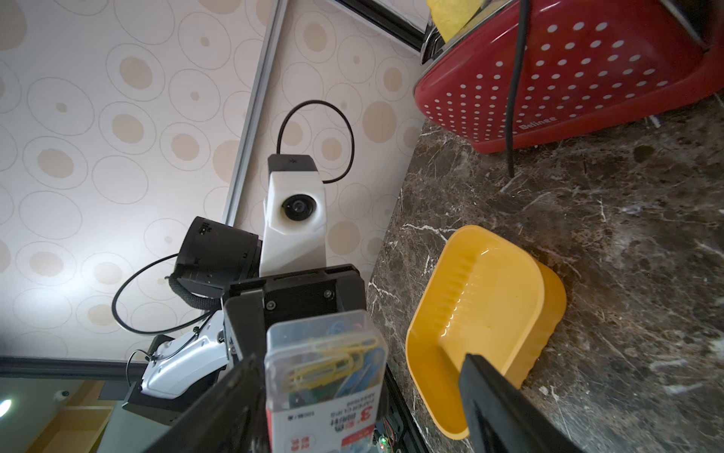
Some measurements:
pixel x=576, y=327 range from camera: 0.277 meters
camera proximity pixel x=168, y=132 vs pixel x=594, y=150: Pixel x=594, y=150
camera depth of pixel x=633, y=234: 0.252 meters
